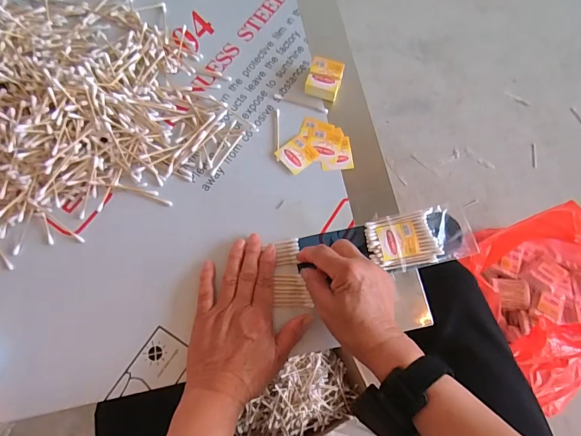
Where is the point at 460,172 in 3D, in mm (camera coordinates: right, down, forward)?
(437, -116, 947)

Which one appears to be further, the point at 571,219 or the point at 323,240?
the point at 571,219

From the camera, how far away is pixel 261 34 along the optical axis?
515 mm

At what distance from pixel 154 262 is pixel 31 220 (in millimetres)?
140

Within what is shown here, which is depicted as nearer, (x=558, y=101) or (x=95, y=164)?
(x=95, y=164)

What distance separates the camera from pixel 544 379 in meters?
0.687

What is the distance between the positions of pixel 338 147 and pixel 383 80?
65.0 centimetres

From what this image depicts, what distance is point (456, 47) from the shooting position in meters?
1.062

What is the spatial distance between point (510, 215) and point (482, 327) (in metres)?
0.640

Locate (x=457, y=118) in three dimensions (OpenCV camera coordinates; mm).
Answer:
(453, -268, 1002)

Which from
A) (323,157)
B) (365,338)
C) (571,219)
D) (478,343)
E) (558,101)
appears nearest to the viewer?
(365,338)

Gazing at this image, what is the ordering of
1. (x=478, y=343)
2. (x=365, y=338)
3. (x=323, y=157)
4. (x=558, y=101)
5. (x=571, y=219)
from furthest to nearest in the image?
(x=558, y=101), (x=571, y=219), (x=323, y=157), (x=478, y=343), (x=365, y=338)

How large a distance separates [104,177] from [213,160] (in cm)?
12.2

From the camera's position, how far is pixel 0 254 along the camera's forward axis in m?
0.413

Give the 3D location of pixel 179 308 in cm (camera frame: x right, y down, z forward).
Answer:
(-11.8, 9.7, 40.8)

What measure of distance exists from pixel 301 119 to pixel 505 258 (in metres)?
0.547

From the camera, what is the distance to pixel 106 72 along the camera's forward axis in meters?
0.451

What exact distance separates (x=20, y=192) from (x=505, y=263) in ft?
2.650

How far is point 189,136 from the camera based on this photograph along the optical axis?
18.06 inches

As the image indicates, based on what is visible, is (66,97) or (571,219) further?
(571,219)

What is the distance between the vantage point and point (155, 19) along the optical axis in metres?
0.506

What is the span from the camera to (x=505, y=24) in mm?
1106

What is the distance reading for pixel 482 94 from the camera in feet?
3.360
